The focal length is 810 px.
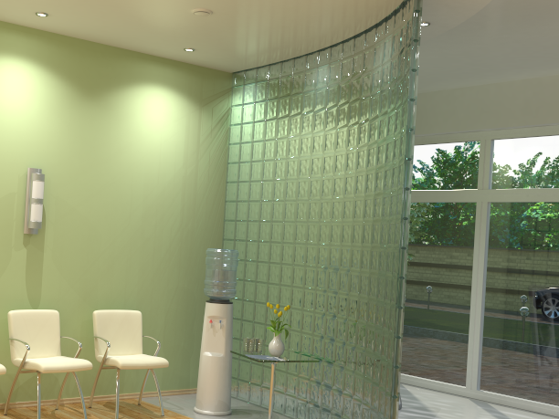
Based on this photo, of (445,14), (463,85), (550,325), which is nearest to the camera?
(445,14)

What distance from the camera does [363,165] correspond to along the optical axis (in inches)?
259

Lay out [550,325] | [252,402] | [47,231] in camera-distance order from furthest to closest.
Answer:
[550,325] → [252,402] → [47,231]

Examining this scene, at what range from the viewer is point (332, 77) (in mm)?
7206

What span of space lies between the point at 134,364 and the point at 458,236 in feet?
14.3

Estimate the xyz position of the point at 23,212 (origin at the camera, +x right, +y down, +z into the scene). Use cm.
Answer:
(-225, 2, 697)

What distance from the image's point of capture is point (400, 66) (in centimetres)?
591

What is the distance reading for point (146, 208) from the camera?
7.83 meters

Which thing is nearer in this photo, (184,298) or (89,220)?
(89,220)

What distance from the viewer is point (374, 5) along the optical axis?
6022mm

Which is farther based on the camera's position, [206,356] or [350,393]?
[206,356]

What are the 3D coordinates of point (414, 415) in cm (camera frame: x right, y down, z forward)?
(130, 201, 794)

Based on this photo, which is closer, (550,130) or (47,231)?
(47,231)

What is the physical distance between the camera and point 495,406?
8.78 meters

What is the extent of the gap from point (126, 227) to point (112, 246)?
0.78 ft

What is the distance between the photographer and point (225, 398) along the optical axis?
7.28 metres

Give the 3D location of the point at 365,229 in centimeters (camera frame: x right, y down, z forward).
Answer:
(67, 16, 644)

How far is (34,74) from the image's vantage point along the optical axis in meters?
7.04

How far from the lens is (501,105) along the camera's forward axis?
9103mm

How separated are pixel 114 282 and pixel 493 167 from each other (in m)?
4.43

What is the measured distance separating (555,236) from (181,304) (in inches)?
155

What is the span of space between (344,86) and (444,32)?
911mm

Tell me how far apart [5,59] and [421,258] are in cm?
540
